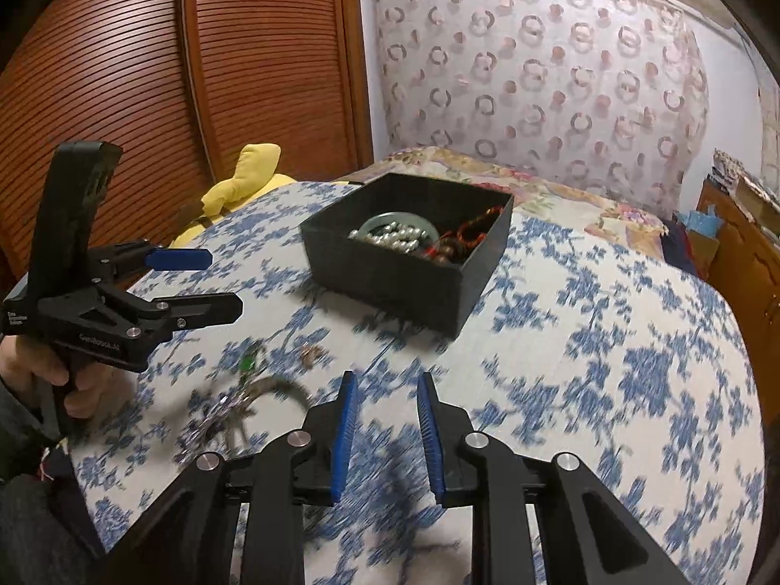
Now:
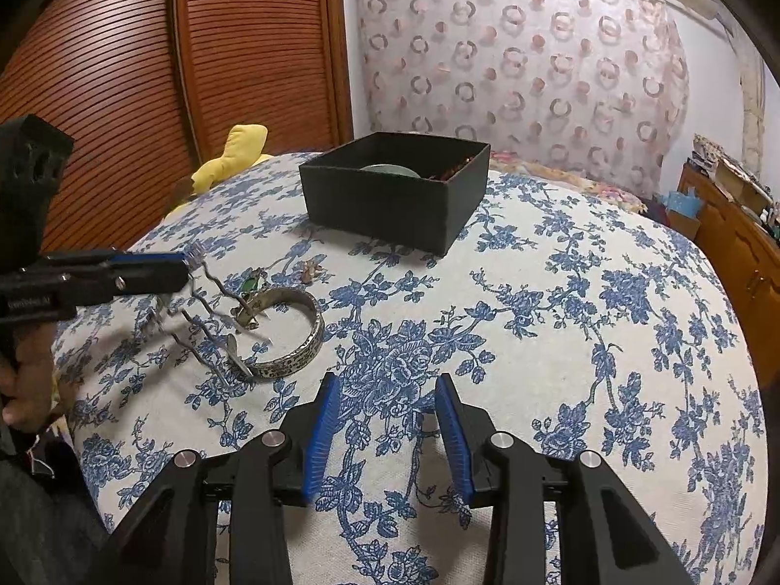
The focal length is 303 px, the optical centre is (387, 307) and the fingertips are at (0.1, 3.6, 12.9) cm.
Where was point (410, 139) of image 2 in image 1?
[425, 184]
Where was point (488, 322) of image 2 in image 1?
[496, 427]
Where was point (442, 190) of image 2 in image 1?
[455, 276]
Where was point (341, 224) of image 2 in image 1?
[346, 291]
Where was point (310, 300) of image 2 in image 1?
[309, 393]
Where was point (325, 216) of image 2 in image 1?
[329, 281]
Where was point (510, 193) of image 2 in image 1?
[532, 245]
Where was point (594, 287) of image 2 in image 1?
[614, 374]
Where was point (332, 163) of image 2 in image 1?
[337, 222]
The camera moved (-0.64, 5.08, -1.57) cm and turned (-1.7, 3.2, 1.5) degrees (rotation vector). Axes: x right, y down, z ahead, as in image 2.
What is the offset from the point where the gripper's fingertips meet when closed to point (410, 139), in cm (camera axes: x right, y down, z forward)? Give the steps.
Same point in image 1: (425, 184)
Lens distortion: too large to triangulate
Depth ≈ 28.2 cm
Right of the camera ≈ 2.4 cm
Down from the camera ≈ -17.6 cm
Offset = (right, down, depth) − fingertips = (2.4, -17.6, 28.2) − (0.1, 3.6, 12.9) = (2.3, -21.2, 15.3) cm
Between the fingers? no
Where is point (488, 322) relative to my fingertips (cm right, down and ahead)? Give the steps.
Same point in image 1: (496, 427)
Lens distortion: too large to triangulate
Depth ≈ 16.7 cm
Right of the camera ≈ 5.8 cm
Down from the camera ≈ 0.9 cm
Offset = (right, down, depth) − fingertips = (5.8, 0.9, 16.7) − (0.1, 3.6, 12.9) = (5.7, -2.7, 3.8) cm
Between the fingers? no
